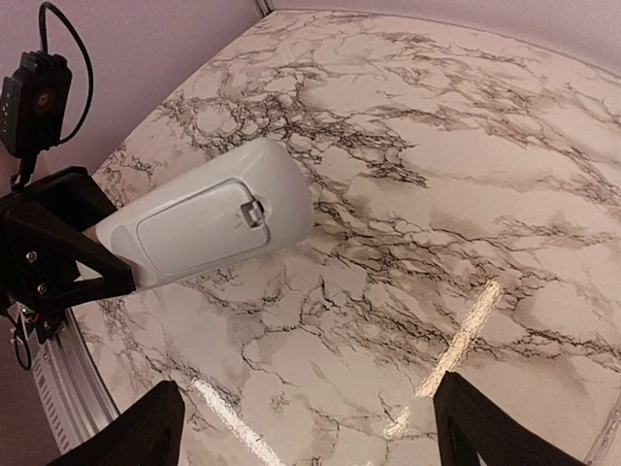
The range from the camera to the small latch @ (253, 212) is 121 mm.
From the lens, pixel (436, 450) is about 192 mm away.
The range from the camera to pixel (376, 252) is 290 mm.
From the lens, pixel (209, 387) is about 275 mm away.
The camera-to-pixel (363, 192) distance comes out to 327 mm.
